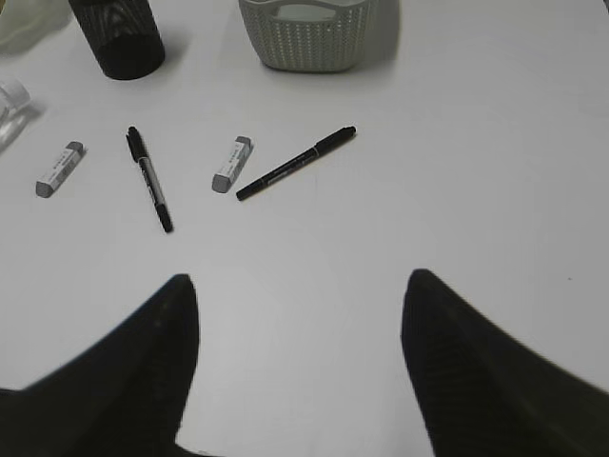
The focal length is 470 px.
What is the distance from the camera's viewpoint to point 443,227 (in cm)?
40.1

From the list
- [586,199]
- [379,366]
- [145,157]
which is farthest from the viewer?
[145,157]

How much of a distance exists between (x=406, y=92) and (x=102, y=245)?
337mm

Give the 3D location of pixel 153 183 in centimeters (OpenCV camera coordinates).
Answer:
(-14.2, -2.6, 43.5)

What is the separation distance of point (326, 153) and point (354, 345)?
19.2 centimetres

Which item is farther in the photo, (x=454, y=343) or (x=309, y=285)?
(x=309, y=285)

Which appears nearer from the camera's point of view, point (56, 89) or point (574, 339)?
point (574, 339)

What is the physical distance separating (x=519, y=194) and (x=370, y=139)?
14.5cm

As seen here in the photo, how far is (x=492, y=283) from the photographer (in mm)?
370

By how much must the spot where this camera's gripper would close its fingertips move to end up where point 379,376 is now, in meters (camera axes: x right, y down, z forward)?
(0.053, 0.092, 0.213)

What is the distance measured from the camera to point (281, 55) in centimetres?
50.7

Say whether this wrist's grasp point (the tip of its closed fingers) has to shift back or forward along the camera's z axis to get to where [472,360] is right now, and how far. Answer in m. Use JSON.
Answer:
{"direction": "back", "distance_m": 0.041}

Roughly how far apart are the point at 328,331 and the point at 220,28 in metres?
0.414

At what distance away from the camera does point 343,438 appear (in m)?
0.313

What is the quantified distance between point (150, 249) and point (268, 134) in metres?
0.163

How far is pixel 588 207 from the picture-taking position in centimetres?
40.5

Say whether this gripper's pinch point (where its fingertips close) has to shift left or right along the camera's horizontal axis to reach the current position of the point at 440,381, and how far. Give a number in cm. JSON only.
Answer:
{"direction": "right", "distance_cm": 2.8}

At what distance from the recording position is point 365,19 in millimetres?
472

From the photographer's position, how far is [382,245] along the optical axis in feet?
1.294

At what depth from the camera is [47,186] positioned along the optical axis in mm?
439

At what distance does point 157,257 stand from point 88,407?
13.68 inches

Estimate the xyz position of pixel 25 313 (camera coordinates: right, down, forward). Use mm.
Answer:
(-225, 82, 378)

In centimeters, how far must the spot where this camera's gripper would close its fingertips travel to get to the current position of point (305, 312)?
24.9

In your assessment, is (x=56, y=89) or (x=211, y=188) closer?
(x=211, y=188)

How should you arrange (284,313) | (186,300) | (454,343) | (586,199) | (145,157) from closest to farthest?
1. (454,343)
2. (186,300)
3. (284,313)
4. (586,199)
5. (145,157)

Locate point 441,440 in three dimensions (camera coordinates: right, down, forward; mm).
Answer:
(28, 47, 97)

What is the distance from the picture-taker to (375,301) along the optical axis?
1.202ft
